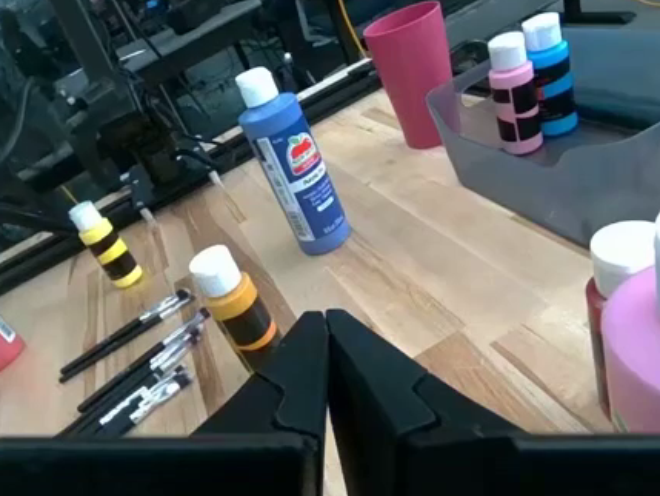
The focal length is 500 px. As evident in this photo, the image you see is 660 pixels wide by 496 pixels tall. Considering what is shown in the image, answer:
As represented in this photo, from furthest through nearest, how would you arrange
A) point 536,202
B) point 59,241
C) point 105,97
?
point 59,241, point 105,97, point 536,202

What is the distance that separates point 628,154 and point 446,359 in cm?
15.3

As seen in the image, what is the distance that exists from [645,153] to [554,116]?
0.608 ft

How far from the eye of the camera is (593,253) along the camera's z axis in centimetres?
20.3

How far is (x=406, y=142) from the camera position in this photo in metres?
0.563

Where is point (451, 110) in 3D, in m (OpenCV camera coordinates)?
(0.102, -0.117, 0.433)

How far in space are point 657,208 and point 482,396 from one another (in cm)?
15.7

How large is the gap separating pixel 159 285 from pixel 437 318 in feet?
0.995

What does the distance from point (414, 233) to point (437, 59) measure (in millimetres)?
183

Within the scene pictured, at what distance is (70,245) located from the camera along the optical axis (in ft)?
2.199

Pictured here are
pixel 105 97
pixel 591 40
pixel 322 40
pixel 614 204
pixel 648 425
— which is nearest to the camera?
pixel 648 425

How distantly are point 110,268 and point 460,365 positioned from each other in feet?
1.248

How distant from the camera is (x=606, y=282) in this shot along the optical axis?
0.657ft

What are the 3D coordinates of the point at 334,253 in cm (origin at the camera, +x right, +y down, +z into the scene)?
(0.3, 0.5, 44.6)

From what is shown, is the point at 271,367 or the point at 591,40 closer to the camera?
the point at 271,367

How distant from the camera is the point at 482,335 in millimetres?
316

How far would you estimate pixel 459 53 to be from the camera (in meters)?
0.648

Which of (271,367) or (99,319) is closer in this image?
(271,367)

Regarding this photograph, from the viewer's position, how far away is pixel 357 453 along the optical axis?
7.9 cm

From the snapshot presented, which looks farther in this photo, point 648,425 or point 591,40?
point 591,40

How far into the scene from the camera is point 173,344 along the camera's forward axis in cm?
41.1

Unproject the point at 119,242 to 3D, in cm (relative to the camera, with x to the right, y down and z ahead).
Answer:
(-22.4, -0.6, 51.1)

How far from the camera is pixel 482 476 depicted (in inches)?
1.64
